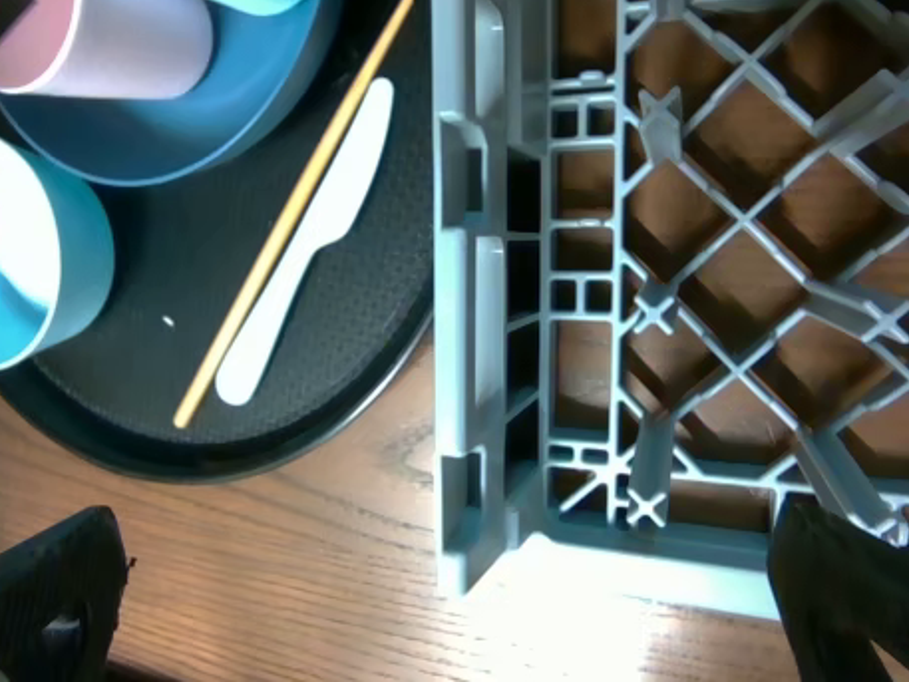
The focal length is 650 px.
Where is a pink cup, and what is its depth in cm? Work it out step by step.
Position in the image: (110, 38)
Edges: (14, 28), (211, 36)
Span in pixels = √((211 - 14)² + (36 - 28)²) = 197 px
True span ≈ 8.0 cm
Depth = focal length × true span / span in pixels = 650 × 8.0 / 197 = 26.4 cm
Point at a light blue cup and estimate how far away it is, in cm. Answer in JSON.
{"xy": [2, 233], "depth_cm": 37.0}
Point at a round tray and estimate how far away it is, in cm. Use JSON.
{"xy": [96, 392], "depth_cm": 36.4}
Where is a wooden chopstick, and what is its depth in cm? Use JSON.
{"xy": [269, 257], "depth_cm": 30.8}
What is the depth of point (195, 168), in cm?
26.6
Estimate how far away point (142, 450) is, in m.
0.349
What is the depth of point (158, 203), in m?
0.335
